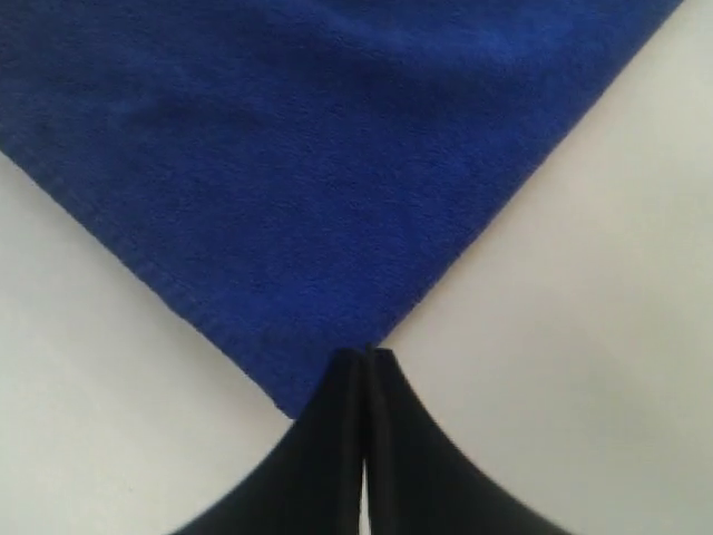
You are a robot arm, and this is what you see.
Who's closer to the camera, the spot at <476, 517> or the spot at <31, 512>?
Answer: The spot at <476, 517>
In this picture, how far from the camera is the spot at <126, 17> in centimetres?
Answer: 16.1 cm
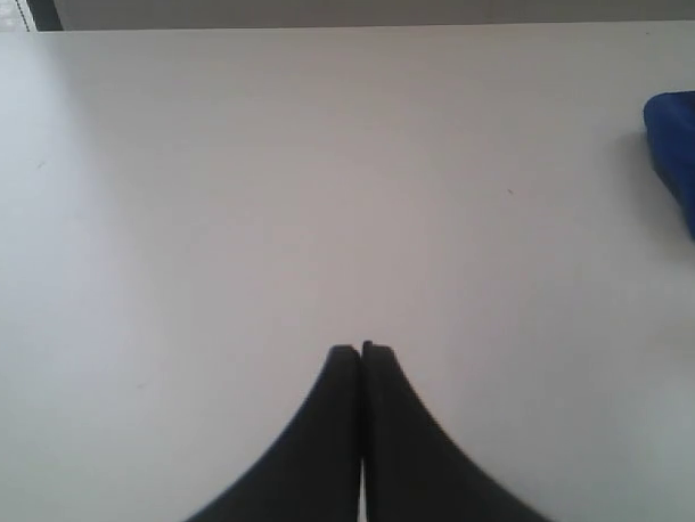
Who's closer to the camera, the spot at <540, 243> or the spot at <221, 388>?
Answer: The spot at <221, 388>
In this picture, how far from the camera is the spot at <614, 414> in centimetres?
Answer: 26.6 cm
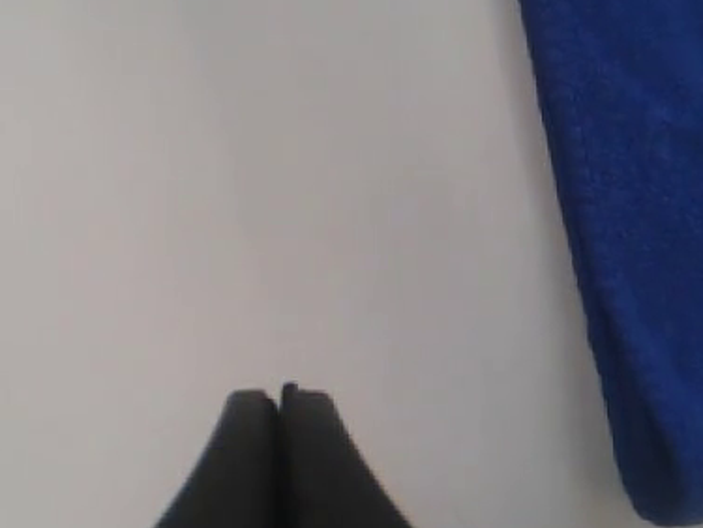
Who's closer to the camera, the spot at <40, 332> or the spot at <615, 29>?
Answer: The spot at <40, 332>
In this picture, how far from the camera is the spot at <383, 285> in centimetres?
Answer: 21.3 cm
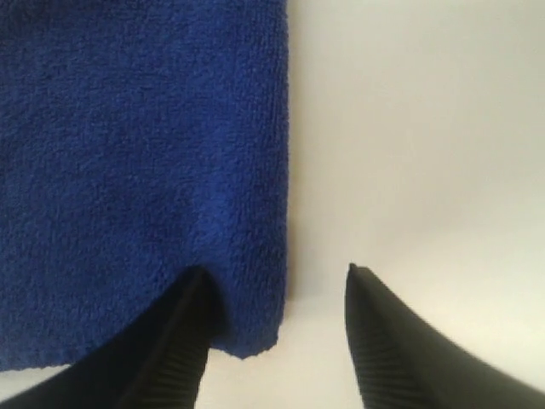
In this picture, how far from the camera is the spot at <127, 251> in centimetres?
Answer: 12.3 cm
